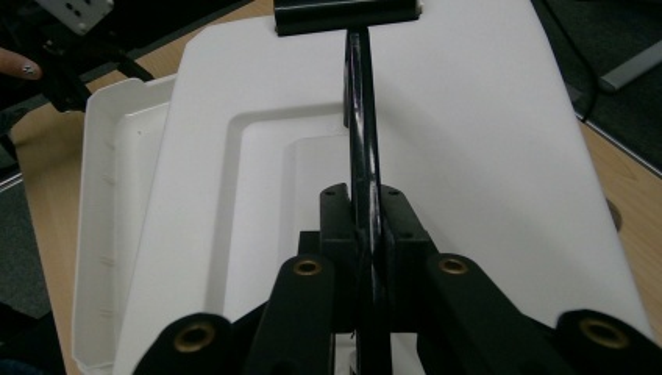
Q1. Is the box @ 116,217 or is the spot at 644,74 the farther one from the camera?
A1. The spot at 644,74

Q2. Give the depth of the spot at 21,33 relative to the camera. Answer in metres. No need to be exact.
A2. 0.31m

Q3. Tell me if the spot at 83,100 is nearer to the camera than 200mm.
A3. No

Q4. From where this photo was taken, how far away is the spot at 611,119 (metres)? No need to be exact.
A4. 1.20m

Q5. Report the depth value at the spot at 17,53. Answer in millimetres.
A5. 307mm

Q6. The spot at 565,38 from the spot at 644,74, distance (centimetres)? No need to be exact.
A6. 30cm

